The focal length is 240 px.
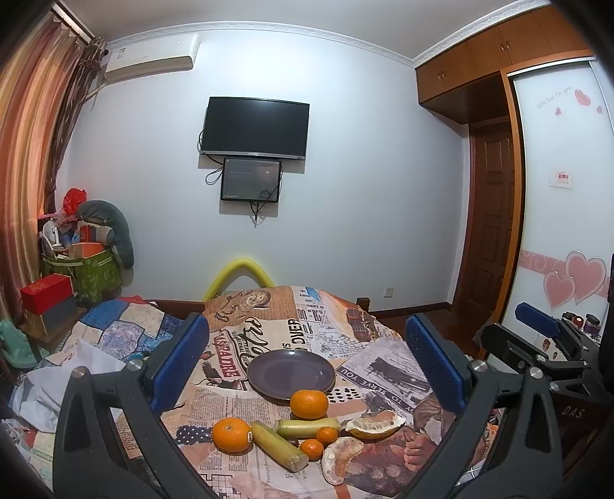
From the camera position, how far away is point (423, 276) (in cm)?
210.2

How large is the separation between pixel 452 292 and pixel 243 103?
2.63m

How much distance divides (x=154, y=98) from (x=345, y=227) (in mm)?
1851

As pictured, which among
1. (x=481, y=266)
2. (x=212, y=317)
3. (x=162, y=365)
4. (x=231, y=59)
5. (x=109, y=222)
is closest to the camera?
(x=162, y=365)

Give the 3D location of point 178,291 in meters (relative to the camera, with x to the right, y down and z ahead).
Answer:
(-0.977, 0.334, 1.571)

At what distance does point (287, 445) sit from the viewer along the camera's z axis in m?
0.25

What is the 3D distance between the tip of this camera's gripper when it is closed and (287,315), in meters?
0.67

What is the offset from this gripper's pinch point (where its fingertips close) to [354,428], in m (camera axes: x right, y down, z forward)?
(0.074, 0.255, 0.162)

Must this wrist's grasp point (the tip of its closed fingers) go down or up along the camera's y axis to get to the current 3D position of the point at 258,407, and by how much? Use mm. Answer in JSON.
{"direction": "down", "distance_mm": 263}

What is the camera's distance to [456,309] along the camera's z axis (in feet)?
6.80

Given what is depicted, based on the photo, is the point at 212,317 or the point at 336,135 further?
the point at 336,135

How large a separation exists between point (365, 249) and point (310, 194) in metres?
0.63

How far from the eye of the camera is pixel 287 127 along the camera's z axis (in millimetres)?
1488

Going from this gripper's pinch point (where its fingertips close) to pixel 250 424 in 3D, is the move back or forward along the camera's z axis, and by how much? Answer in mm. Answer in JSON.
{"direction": "forward", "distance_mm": 183}

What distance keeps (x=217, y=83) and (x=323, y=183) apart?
114.1 centimetres

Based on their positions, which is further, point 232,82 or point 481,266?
point 481,266

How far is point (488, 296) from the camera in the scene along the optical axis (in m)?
1.67

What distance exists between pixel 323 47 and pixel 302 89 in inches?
20.44

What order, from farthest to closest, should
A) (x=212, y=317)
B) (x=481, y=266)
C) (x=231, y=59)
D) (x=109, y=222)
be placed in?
(x=481, y=266), (x=231, y=59), (x=109, y=222), (x=212, y=317)

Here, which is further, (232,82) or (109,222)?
(232,82)

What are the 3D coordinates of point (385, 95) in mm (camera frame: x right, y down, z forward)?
(670, -1320, 1666)

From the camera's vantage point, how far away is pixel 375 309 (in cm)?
203.1

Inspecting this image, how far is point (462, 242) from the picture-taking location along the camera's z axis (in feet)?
6.78

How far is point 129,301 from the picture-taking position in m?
0.90

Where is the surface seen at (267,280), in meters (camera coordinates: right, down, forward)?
(-0.298, 0.237, 1.700)

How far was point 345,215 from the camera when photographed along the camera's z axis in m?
1.78

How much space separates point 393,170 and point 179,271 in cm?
186.4
